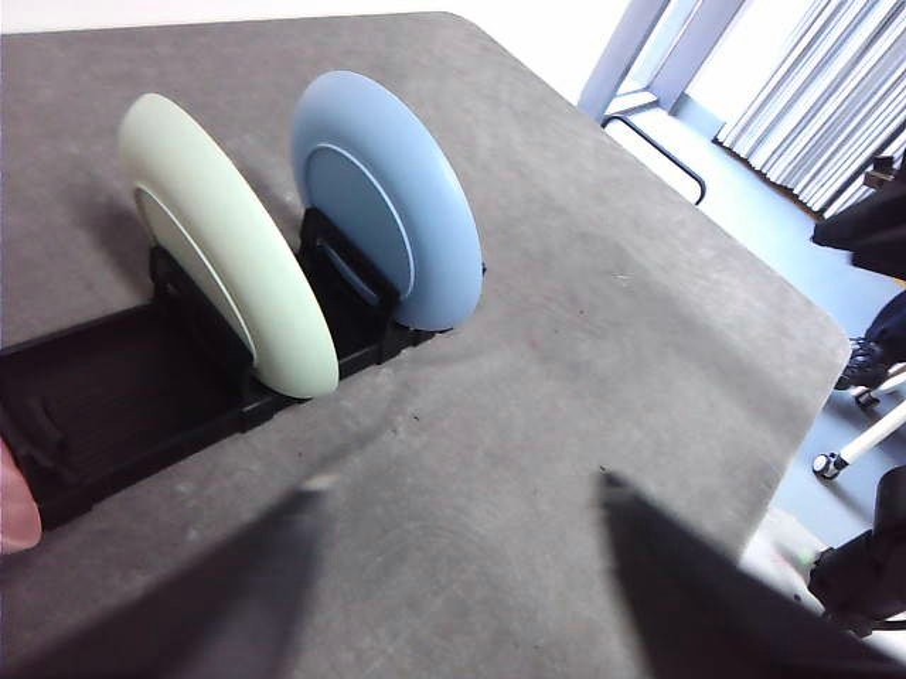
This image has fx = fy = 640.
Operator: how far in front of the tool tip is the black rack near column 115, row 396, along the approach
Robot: 0.271 metres
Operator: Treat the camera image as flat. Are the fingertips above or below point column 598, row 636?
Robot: above
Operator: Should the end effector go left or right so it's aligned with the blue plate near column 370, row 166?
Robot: left
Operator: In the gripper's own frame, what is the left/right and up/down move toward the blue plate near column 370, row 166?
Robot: 0.059 metres to the left, then 0.033 metres up
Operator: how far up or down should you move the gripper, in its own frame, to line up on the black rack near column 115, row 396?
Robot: 0.108 metres down
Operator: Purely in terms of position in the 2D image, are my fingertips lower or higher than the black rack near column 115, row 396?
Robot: lower
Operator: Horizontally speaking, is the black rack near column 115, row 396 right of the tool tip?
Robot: no
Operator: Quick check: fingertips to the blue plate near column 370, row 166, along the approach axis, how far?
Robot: 0.305 metres
